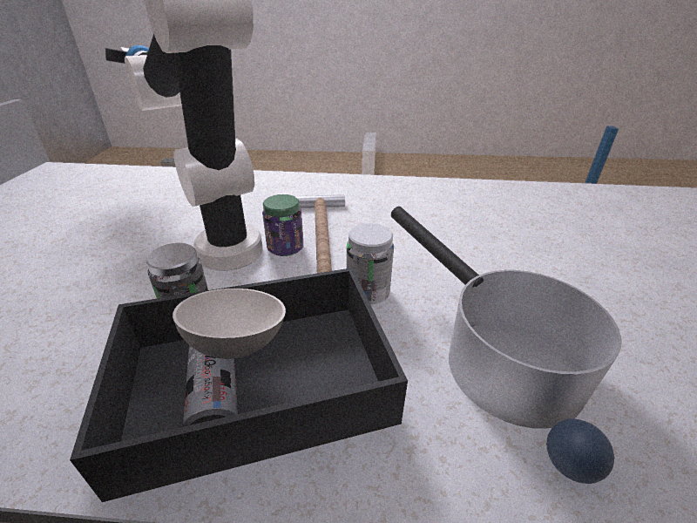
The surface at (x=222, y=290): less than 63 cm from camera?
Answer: yes
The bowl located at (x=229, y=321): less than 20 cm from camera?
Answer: no
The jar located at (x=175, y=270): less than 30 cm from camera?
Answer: no
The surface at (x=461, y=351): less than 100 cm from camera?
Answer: yes
